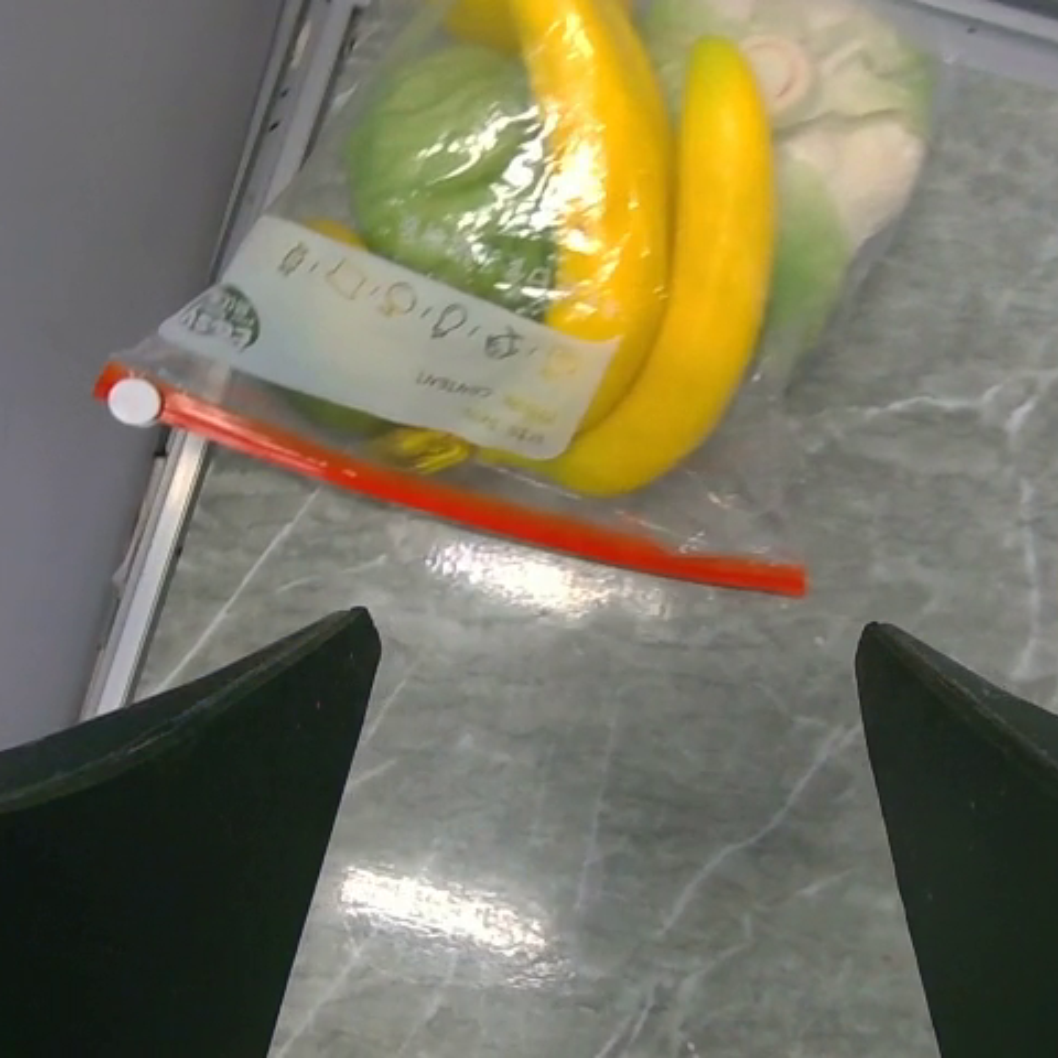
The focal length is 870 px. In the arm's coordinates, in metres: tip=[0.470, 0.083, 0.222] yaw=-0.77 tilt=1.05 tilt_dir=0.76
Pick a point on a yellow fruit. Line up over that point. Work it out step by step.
Yellow fruit: at (721, 276)
Spot straight below the gripper: (599, 659)
Error right in the picture ~ 0.035 m
Error up in the picture ~ 0.119 m
Picture right, in the arm's axes = (cos(yaw), sin(yaw)) = (cos(-0.77), sin(-0.77)) = (0.718, -0.696)
Picture up, in the arm's axes = (-sin(yaw), cos(yaw)) = (0.696, 0.718)
Move = error right * picture right + error up * picture up = 0.035 * (0.718, -0.696) + 0.119 * (0.696, 0.718) = (0.108, 0.061) m
Goal = tip + move = (0.470, 0.083) + (0.108, 0.061) = (0.578, 0.144) m
Length of the move = sqrt(0.108**2 + 0.061**2) = 0.124 m
Lined up before the move (within 0.02 m)? 0.124 >= 0.02, so no
